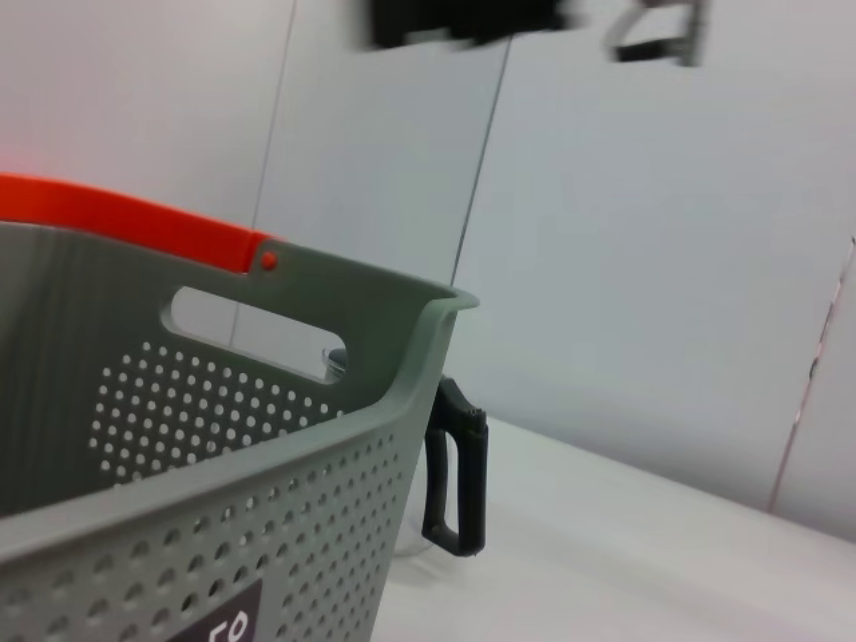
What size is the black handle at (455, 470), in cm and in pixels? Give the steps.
Physical size ≈ 10.5 cm
Opposite edges: (453, 554), (458, 387)
Size in the image = √((458 - 453)² + (554 - 387)²) = 167 px
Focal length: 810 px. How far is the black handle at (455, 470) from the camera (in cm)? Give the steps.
Distance = focal length · physical size / size in the image = 810 · 10.5 / 167 = 50.9 cm
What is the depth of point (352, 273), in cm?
39.3
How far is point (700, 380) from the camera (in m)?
0.867
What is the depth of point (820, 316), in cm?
81.4
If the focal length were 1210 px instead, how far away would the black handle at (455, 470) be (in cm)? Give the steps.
Distance = focal length · physical size / size in the image = 1210 · 10.5 / 167 = 76.1 cm
